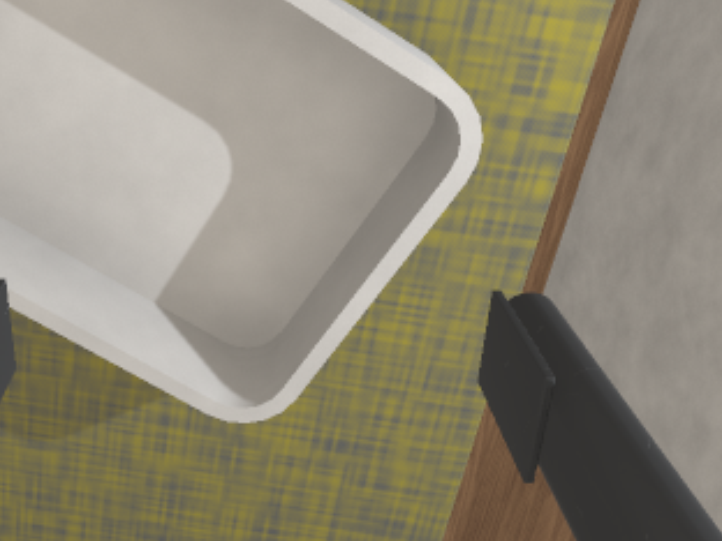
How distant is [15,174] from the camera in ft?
1.05

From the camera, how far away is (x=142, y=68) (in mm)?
307

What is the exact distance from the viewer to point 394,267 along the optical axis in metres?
0.30

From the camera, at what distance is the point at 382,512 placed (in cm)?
42.3

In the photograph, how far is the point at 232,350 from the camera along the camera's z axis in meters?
0.36

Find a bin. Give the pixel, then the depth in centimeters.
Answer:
[121, 109], 31.3 centimeters

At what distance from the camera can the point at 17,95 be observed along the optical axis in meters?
0.31

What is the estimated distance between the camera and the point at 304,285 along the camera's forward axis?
35.7 cm

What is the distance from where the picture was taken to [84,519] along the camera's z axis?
41.2 cm
